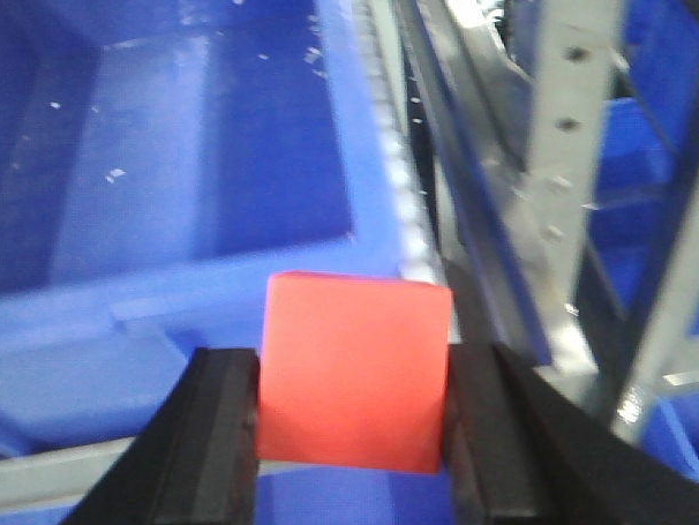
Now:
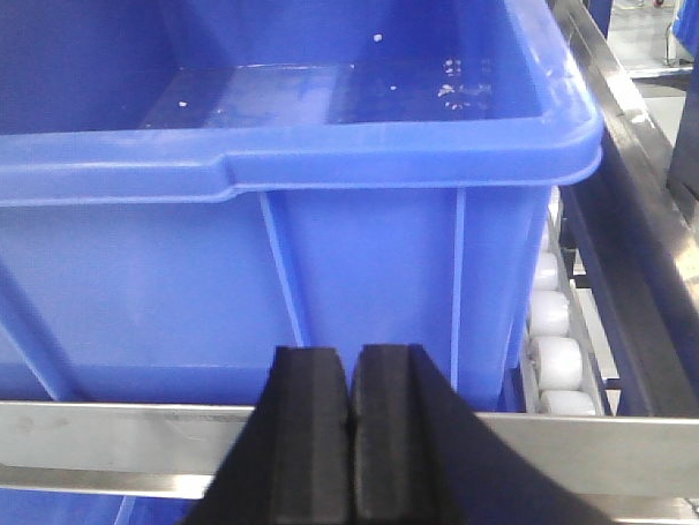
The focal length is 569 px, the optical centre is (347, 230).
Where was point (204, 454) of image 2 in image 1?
hidden
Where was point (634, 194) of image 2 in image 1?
[478, 163]
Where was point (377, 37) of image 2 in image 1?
[238, 0]
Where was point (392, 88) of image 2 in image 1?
[263, 57]
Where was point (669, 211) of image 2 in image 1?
[504, 179]
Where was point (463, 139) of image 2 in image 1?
[297, 265]
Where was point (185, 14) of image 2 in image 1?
[32, 5]
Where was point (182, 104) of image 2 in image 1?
[54, 105]
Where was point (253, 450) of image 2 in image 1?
on the gripper
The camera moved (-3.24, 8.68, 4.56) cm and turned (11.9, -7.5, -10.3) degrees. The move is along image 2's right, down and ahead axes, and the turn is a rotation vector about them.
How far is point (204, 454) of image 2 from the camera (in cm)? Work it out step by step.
Match in image 1: hidden, so can't triangulate
Estimated depth ≈ 32.0 cm
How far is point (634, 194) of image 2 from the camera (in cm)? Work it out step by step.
Match in image 1: (478, 163)
Lens distortion: small
Corrected for the turn = (478, 163) rotated by (-11.9, 7.5, 10.3) degrees = (559, 313)
Shift in y = 313 - 194 = 119 px
Pixels from centre = 313 - 230 = 83 px
Depth = (focal length × move down - pixels from centre × move ahead) / shift = (569 × 8.68 - 83 × 4.56) / 119 = (4938.92 - 378.48) / 119 = 4560.44 / 119 = 38.3 cm
